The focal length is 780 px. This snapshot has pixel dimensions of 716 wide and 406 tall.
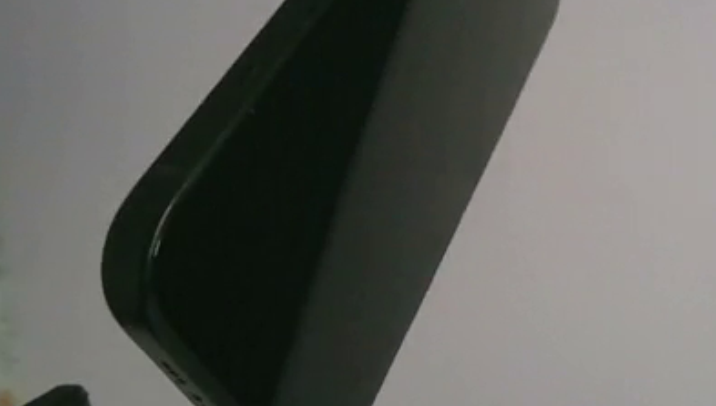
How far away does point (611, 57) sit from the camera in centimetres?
56.0

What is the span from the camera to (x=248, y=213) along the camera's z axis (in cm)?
10.6

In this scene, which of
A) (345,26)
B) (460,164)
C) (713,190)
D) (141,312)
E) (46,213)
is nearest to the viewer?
(141,312)

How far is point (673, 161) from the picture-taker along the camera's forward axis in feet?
1.84

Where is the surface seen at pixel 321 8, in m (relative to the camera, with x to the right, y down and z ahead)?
(-0.005, -0.028, 0.113)

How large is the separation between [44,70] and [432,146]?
52.5 centimetres

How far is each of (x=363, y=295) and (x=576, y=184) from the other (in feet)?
1.52

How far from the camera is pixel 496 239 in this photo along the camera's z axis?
0.58 metres

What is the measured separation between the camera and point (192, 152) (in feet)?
0.33

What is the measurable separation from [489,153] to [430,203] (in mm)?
29

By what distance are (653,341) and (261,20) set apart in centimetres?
37.8

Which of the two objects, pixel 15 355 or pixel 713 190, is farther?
pixel 15 355

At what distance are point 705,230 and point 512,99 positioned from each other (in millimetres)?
440

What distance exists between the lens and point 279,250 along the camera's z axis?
11.3 cm

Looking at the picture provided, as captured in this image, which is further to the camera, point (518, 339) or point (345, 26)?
point (518, 339)

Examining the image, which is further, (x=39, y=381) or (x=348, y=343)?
(x=39, y=381)

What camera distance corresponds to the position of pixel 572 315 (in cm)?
57.7

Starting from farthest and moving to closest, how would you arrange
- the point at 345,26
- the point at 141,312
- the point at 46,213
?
the point at 46,213, the point at 345,26, the point at 141,312

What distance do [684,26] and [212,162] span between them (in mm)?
537

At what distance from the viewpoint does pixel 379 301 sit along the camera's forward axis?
0.463 ft

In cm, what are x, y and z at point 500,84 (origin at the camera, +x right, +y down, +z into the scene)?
(3.3, -2.7, 17.5)

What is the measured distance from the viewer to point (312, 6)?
0.372 ft

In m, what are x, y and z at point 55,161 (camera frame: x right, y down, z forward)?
(-0.224, -0.032, 0.608)
